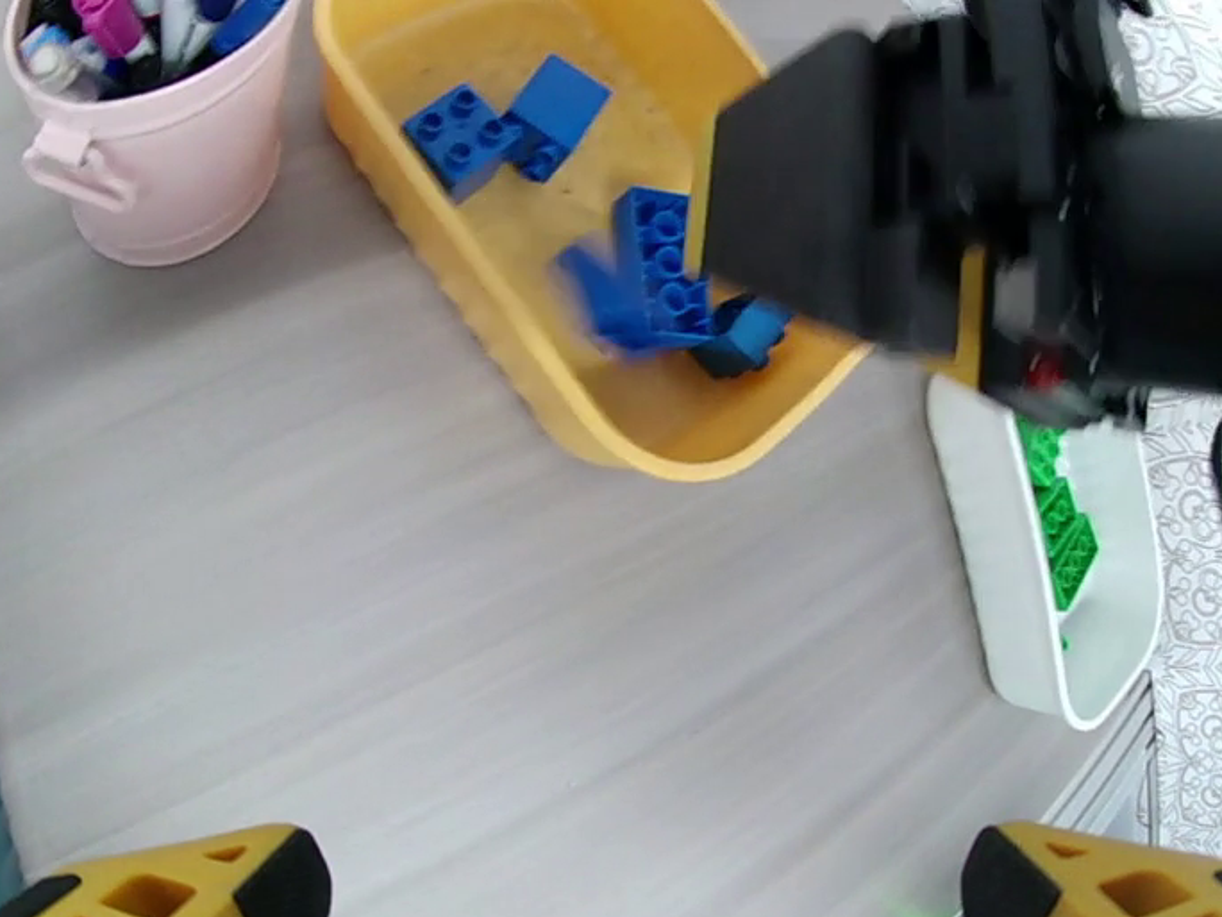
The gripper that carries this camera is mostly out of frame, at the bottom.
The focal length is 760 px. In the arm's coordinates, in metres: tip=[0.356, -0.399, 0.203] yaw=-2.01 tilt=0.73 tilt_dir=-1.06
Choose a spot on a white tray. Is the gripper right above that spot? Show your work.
White tray: at (1028, 662)
Spot straight below the gripper: (381, 706)
Gap right in the image ≈ 0.323 m
Gap up in the image ≈ 0.002 m
Image right, in the arm's axes = (cos(yaw), sin(yaw)) = (cos(-2.01), sin(-2.01)) = (-0.425, -0.905)
Image up, in the arm's axes = (-sin(yaw), cos(yaw)) = (0.905, -0.425)
Move = gap right · image right + gap up · image up = 0.323 · (-0.425, -0.905) + 0.002 · (0.905, -0.425) = (-0.135, -0.293) m
Goal = tip + move = (0.356, -0.399) + (-0.135, -0.293) = (0.221, -0.692) m
Distance to move = √((-0.135)² + (-0.293)²) = 0.323 m
Lined up (within 0.02 m)? 0.323 ≥ 0.02, so no
